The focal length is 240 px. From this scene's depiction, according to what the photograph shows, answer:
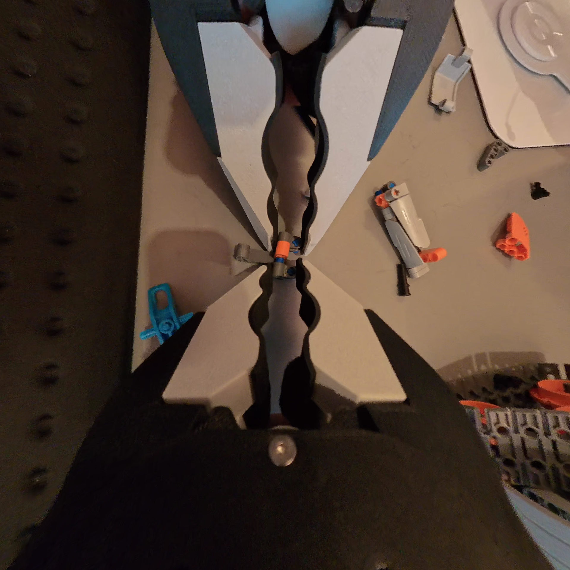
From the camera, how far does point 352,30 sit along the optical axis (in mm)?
80

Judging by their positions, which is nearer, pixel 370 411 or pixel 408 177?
pixel 370 411

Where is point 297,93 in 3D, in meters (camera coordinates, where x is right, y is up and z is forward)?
(0.005, 0.086, 0.107)

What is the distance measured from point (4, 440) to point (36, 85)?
0.554 ft

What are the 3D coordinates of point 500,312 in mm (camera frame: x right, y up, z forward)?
(175, -22, 194)

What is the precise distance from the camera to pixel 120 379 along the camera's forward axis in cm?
12.3

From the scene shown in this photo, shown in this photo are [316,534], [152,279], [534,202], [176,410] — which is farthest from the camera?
[534,202]

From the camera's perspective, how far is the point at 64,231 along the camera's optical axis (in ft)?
0.384

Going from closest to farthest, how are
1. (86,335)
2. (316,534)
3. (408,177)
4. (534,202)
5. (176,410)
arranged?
(316,534) < (176,410) < (86,335) < (408,177) < (534,202)

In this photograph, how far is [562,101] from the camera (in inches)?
9.42

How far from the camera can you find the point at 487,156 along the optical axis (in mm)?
203

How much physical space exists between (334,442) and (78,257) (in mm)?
138

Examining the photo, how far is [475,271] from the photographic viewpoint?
194mm

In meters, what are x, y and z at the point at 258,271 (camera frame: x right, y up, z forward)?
(-0.013, 0.007, 0.118)

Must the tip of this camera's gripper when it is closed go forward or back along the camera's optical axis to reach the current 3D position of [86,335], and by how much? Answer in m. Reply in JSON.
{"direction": "back", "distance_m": 0.038}

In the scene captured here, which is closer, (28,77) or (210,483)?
(210,483)

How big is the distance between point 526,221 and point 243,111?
10.28 inches

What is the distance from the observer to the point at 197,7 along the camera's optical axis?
0.074 meters

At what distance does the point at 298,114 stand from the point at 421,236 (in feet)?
0.414

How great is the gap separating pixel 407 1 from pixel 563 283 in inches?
10.50

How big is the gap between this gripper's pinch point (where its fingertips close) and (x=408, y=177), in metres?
0.129

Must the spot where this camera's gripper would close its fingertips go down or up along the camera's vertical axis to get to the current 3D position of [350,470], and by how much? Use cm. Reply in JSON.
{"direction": "down", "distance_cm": 5.1}

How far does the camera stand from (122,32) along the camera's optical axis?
0.139 metres

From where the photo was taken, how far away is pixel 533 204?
0.713 feet

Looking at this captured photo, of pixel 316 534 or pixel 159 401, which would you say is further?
pixel 159 401

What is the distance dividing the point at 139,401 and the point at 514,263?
0.277 m

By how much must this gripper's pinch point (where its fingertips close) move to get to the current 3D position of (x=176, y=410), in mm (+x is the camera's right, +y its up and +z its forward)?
(-28, -46, -92)
